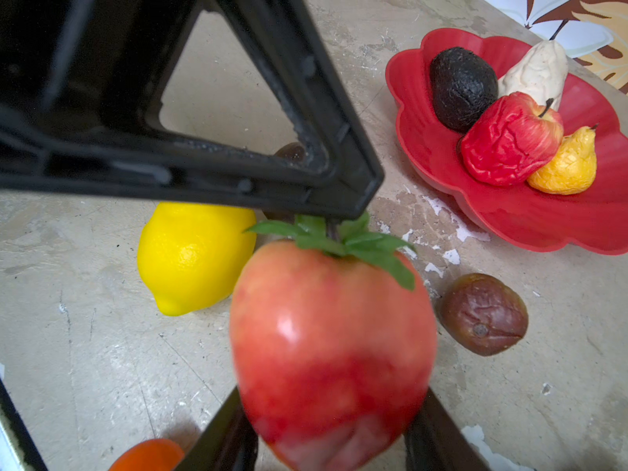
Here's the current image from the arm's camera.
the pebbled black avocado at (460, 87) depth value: 249 mm.
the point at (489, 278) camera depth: 175 mm.
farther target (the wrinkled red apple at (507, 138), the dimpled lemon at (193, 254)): The wrinkled red apple.
